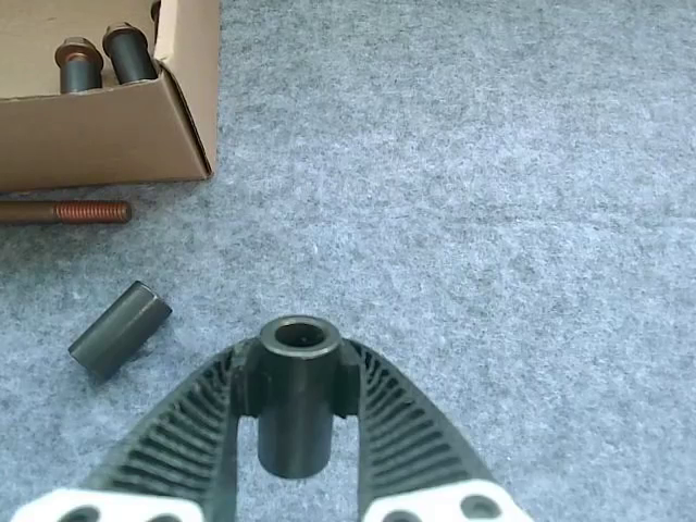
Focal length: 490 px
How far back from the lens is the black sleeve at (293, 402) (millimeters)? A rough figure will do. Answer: ~110 millimeters.
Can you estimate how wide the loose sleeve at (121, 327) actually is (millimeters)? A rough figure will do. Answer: ~18 millimeters.
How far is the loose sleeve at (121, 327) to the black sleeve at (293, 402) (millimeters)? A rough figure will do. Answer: ~98 millimeters.
